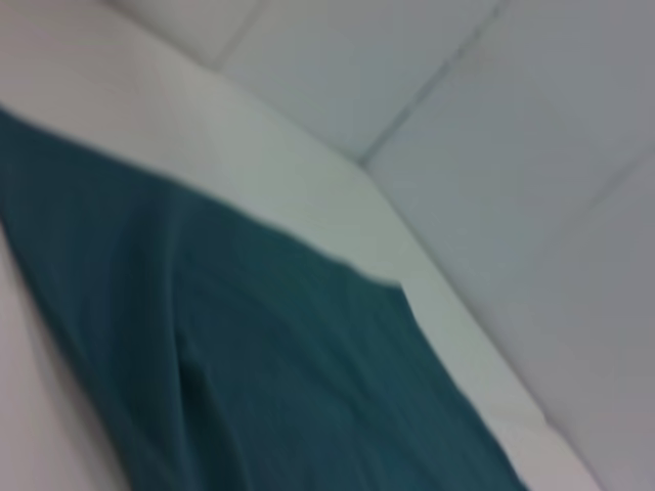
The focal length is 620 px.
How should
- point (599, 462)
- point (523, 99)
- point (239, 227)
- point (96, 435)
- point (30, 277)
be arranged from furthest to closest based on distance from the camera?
1. point (523, 99)
2. point (599, 462)
3. point (239, 227)
4. point (30, 277)
5. point (96, 435)

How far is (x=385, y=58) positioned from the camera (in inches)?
44.29

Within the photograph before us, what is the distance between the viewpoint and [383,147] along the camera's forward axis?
1227 mm

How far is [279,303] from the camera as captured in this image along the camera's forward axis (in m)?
0.52

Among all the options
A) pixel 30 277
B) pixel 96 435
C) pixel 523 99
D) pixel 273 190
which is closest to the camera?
pixel 96 435

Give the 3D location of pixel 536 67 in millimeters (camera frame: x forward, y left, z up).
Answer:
(1061, -363, 309)

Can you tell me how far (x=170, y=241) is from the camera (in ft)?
1.53

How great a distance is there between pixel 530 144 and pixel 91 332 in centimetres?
86.5

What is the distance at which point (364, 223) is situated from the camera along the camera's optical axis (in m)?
0.90

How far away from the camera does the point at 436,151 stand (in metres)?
1.15

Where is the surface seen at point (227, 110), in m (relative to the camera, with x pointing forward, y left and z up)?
(0.820, 0.122, 0.183)

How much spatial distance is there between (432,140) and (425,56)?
157 mm

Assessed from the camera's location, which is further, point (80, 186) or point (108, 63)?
point (108, 63)

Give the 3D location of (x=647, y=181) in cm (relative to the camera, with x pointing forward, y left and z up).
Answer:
(90.1, -46.7, 9.8)

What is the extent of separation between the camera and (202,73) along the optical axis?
33.86 inches

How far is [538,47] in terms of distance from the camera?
3.502 feet

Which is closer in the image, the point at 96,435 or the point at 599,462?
the point at 96,435

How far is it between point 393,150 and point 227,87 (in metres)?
0.41

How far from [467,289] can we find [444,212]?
15.3cm

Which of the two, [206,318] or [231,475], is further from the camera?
[206,318]

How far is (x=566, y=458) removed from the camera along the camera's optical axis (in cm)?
76.9

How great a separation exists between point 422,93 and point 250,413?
93.5 cm

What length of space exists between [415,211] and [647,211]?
385mm
